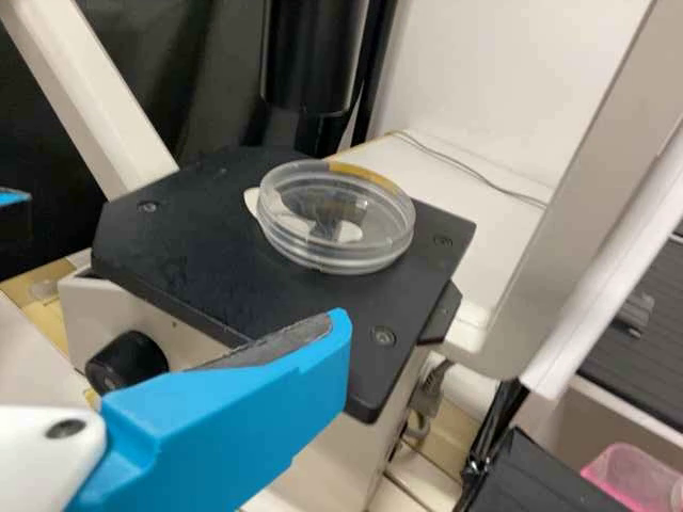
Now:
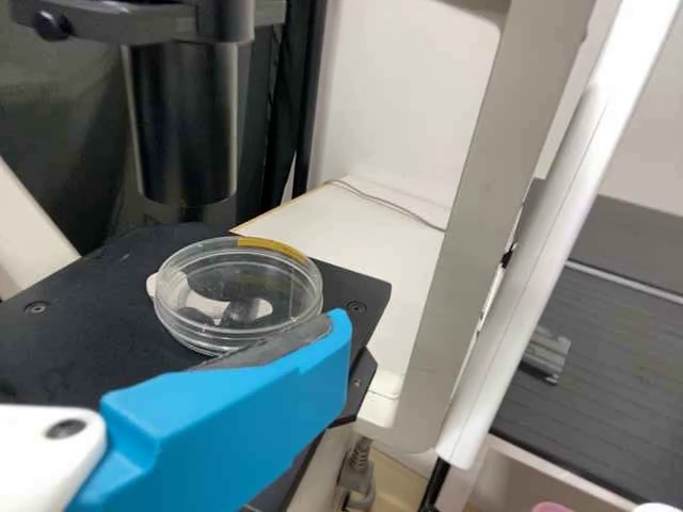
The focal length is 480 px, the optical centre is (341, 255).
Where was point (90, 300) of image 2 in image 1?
[194, 205]
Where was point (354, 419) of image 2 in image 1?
[441, 341]
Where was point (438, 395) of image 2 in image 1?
[535, 324]
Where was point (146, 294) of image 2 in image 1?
[245, 206]
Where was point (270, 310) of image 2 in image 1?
[360, 235]
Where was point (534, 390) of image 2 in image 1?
[617, 341]
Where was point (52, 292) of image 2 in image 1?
[161, 195]
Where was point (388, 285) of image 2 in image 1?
[473, 225]
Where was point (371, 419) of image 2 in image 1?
[458, 343]
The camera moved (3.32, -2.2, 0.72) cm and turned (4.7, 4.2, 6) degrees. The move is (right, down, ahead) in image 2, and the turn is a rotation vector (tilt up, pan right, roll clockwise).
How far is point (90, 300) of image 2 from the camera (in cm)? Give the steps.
In image 1: (194, 205)
Lens distortion: small
Corrected for the turn = (194, 205) rotated by (-4.7, -4.2, -6) degrees = (153, 262)
Disparity in x = 153 - 90 = 63 px
Pixels from centre = 153 - 341 = -188 px
Depth = (focal length · move right - pixels from centre · move ahead) / disparity = (480 · 3.32 - (-188) · 0.72) / 63 = (1593.6 - (-135.36)) / 63 = 1728.96 / 63 = 27.4 cm
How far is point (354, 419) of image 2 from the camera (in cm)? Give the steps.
In image 1: (441, 341)
Lens distortion: small
Corrected for the turn = (441, 341) rotated by (-4.7, -4.2, -6) degrees = (417, 372)
Disparity in x = 417 - 354 = 63 px
Pixels from centre = 417 - 341 = 76 px
Depth = (focal length · move right - pixels from centre · move ahead) / disparity = (480 · 3.32 - 76 · 0.72) / 63 = (1593.6 - 54.72) / 63 = 1538.88 / 63 = 24.4 cm
